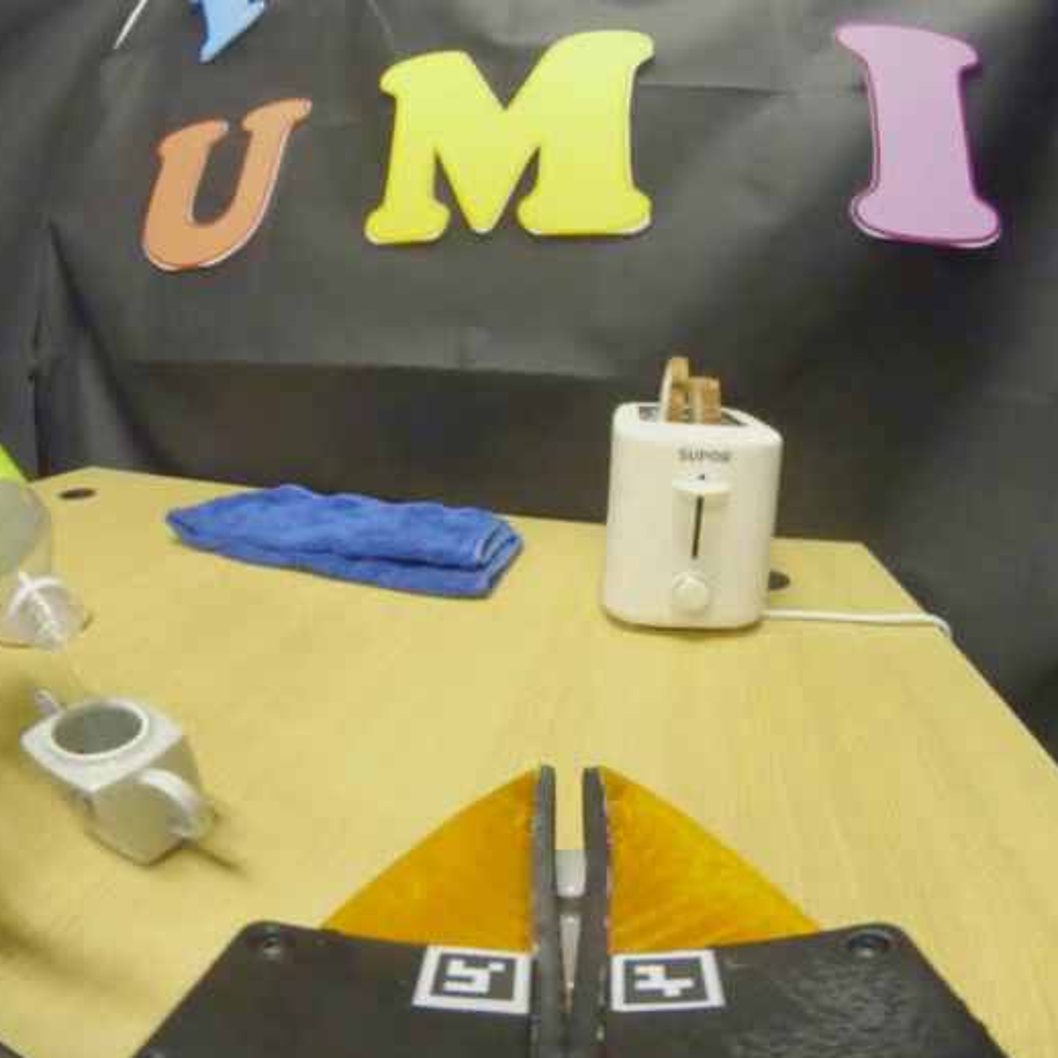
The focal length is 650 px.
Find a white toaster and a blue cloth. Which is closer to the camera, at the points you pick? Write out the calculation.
White toaster: at (697, 470), depth: about 45.3 cm
Blue cloth: at (423, 548), depth: about 57.6 cm
Comparison: 45.3 < 57.6
Closer: white toaster
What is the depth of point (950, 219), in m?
0.520
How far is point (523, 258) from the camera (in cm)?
69.6
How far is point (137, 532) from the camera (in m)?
0.610
